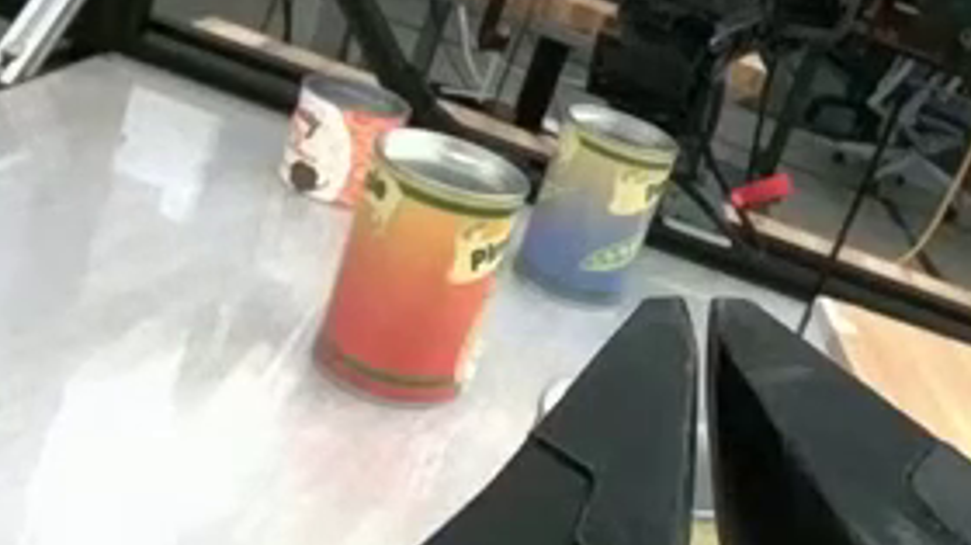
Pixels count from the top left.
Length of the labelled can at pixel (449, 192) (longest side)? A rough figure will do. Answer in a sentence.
Measured end to end, the labelled can at pixel (449, 192) is approximately 4 inches.
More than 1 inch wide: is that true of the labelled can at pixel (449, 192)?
Yes.
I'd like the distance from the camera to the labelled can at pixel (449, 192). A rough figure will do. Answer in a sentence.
The depth of the labelled can at pixel (449, 192) is 17 inches.
